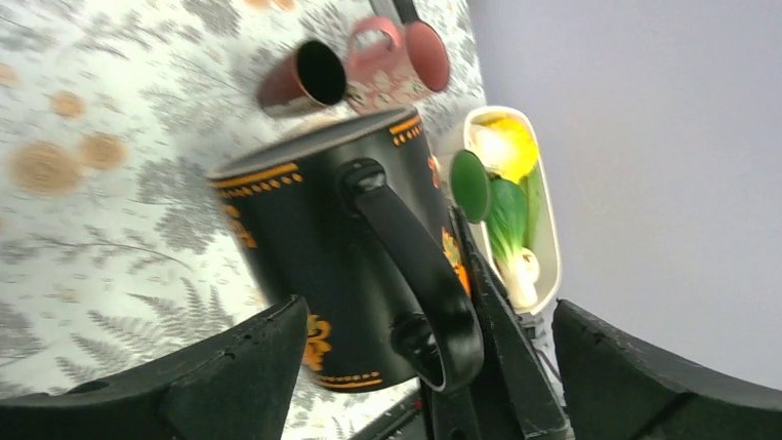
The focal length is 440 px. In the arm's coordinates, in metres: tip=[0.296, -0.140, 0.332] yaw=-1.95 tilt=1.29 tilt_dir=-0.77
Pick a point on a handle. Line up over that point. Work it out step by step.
Handle: pixel (421, 277)
Going straight down, the gripper lands at: (426, 306)
Gap right in the picture: about -0.006 m
Gap up in the picture: about 0.009 m
Picture right, in the arm's axes = (cos(yaw), sin(yaw)) = (cos(-1.95), sin(-1.95)) = (-0.370, -0.929)
Picture up, in the arm's axes = (-sin(yaw), cos(yaw)) = (0.929, -0.370)
Move = gap right * picture right + gap up * picture up = -0.006 * (-0.370, -0.929) + 0.009 * (0.929, -0.370) = (0.011, 0.002) m
New position = tip + move = (0.296, -0.140) + (0.011, 0.002) = (0.307, -0.138) m
Length of the move = sqrt(0.011^2 + 0.002^2) = 0.011 m
Lined up before the move (within 0.02 m)? 0.011 < 0.02, so yes
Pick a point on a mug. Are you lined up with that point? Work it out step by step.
Mug: pixel (314, 246)
Going straight down, the gripper lands at: (426, 306)
Gap right in the picture: about -0.009 m
Gap up in the picture: about 0.025 m
Picture right, in the arm's axes = (cos(yaw), sin(yaw)) = (cos(-1.95), sin(-1.95)) = (-0.370, -0.929)
Picture up, in the arm's axes = (-sin(yaw), cos(yaw)) = (0.929, -0.370)
Move = gap right * picture right + gap up * picture up = -0.009 * (-0.370, -0.929) + 0.025 * (0.929, -0.370) = (0.027, -0.001) m
New position = tip + move = (0.296, -0.140) + (0.027, -0.001) = (0.323, -0.141) m
Length of the move = sqrt(0.027^2 + (-0.001)^2) = 0.027 m
Lined up (within 0.02 m)? 0.027 >= 0.02, so no
